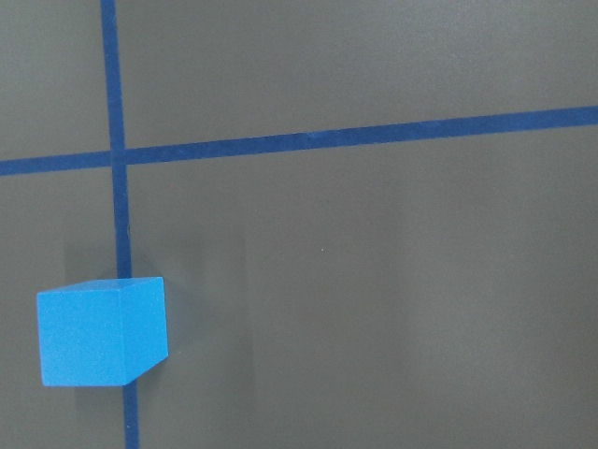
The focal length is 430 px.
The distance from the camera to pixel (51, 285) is 28.4 centimetres.
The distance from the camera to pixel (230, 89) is 26.3 centimetres.
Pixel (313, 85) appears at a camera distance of 25.5 centimetres.
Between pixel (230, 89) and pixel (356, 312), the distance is 15.5 centimetres.
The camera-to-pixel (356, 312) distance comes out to 25.4 centimetres.
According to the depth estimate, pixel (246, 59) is 26.1 centimetres from the camera.
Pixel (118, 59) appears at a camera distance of 27.4 centimetres.
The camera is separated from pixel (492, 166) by 24.0 centimetres.
